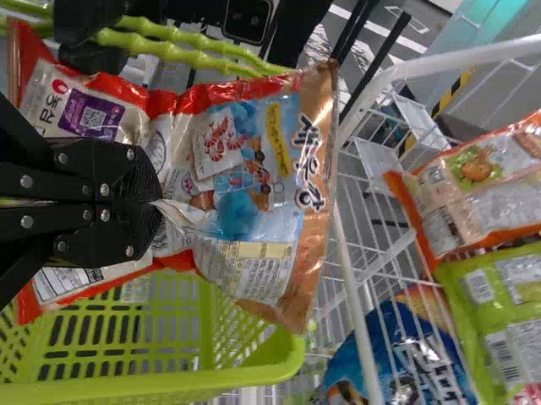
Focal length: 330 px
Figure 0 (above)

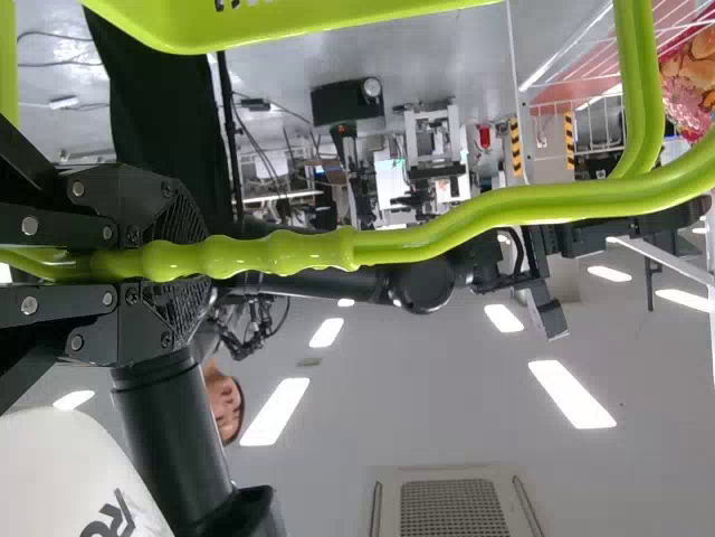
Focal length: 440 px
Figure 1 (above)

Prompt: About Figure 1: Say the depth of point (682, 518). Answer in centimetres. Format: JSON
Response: {"answer_cm": 217.6}

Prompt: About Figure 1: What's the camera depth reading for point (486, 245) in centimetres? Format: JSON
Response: {"answer_cm": 50.3}

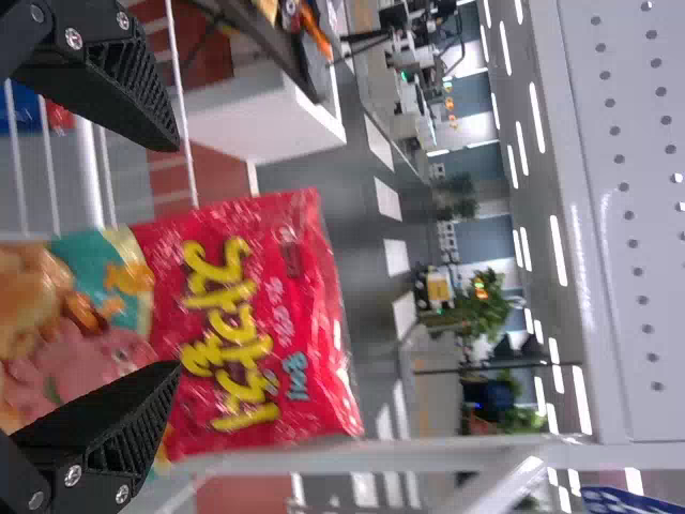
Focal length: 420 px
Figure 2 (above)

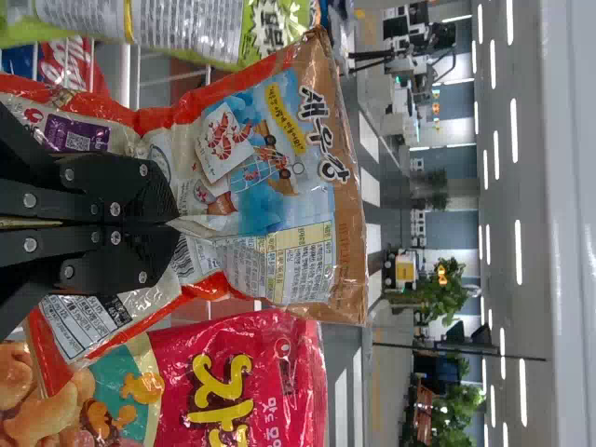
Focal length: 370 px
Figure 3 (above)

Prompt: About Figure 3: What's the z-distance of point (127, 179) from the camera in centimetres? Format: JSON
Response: {"answer_cm": 12.2}

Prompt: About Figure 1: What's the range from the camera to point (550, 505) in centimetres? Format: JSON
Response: {"answer_cm": 232.9}

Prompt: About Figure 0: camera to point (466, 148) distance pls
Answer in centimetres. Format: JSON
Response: {"answer_cm": 45.0}

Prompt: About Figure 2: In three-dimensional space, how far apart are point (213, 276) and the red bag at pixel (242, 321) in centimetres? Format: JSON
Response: {"answer_cm": 3.5}

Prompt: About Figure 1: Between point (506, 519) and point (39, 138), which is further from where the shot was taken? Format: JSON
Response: {"answer": "point (39, 138)"}

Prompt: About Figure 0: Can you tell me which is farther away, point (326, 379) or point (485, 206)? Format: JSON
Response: {"answer": "point (326, 379)"}

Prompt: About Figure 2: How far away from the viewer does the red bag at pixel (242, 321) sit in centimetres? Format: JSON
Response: {"answer_cm": 26.5}

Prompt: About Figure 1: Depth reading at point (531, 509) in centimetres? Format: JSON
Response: {"answer_cm": 228.2}

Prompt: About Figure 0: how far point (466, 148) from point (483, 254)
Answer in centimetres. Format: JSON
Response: {"answer_cm": 14.7}

